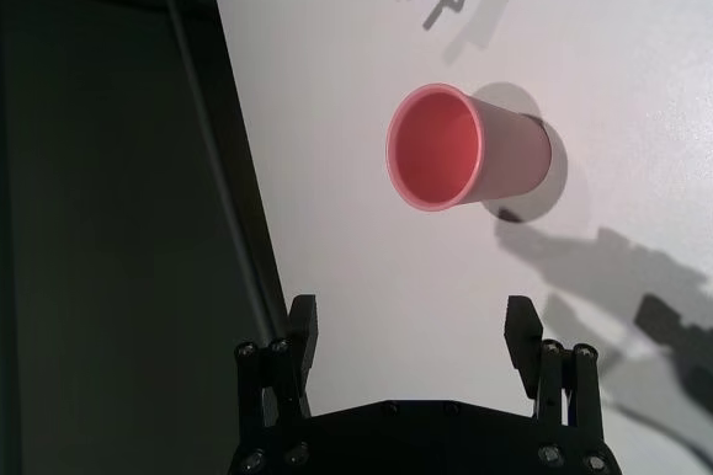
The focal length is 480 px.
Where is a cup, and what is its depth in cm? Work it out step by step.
Location: (459, 149)
Opposite edges: (387, 157), (541, 125)
Apparent span = √((541 − 387)² + (157 − 125)²) = 157 px
True span ≈ 9.6 cm
Distance from the camera = focal length × true span / apparent span = 480 × 9.6 / 157 = 29.4 cm
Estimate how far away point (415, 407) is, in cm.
11.0
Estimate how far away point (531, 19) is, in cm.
30.4
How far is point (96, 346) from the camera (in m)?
0.779
